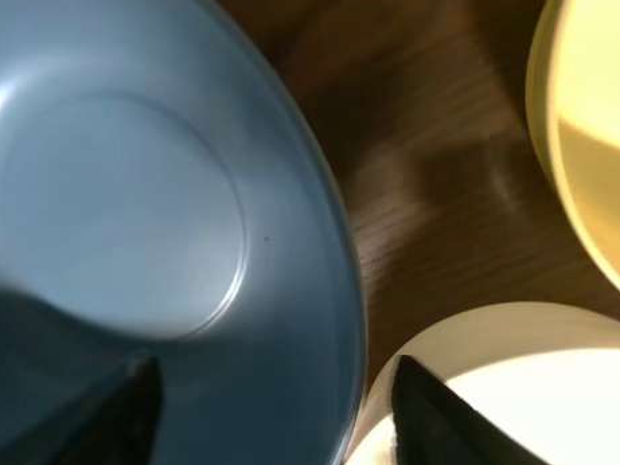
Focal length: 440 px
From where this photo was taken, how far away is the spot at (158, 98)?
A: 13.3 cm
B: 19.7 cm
A

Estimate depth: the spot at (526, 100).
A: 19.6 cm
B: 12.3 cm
B

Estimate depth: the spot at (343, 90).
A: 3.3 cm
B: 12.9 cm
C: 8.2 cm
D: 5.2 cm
B

